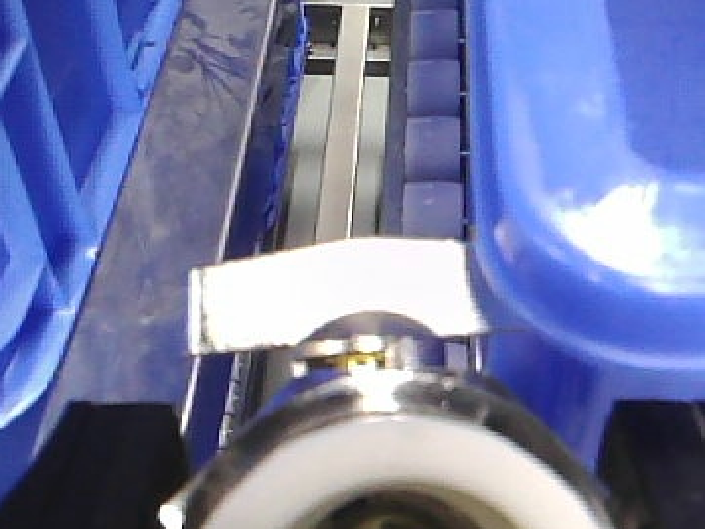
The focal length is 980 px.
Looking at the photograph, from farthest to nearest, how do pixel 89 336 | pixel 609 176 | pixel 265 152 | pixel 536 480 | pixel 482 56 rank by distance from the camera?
pixel 265 152 > pixel 89 336 > pixel 482 56 > pixel 609 176 > pixel 536 480

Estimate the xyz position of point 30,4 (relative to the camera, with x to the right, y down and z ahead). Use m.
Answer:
(-0.085, -0.069, 0.262)

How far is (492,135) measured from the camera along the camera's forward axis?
0.124 meters

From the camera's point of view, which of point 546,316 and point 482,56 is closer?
point 546,316

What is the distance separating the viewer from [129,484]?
0.310 feet

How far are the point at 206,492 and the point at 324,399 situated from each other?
1.4 cm

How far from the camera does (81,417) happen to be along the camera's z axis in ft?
0.345

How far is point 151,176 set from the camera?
317 mm

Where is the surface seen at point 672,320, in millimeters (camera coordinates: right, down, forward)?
(35, 6, 107)

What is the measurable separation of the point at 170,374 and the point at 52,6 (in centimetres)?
10.9

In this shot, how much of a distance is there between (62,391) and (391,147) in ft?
0.474

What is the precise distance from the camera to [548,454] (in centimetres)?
9.1

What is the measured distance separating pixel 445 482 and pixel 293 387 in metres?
0.019

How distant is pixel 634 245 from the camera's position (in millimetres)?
109

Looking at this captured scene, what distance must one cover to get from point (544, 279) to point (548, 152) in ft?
0.053

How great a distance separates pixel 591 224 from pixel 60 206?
0.683 ft

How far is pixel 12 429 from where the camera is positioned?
11.25 inches

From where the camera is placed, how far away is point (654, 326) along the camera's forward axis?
4.27 inches

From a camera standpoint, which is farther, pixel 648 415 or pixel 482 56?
pixel 482 56

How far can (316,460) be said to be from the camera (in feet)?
0.292

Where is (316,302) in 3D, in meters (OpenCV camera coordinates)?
(-0.004, 0.005, 0.126)

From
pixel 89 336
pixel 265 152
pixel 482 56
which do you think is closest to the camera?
pixel 482 56

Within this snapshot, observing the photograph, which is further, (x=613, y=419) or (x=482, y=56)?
(x=482, y=56)
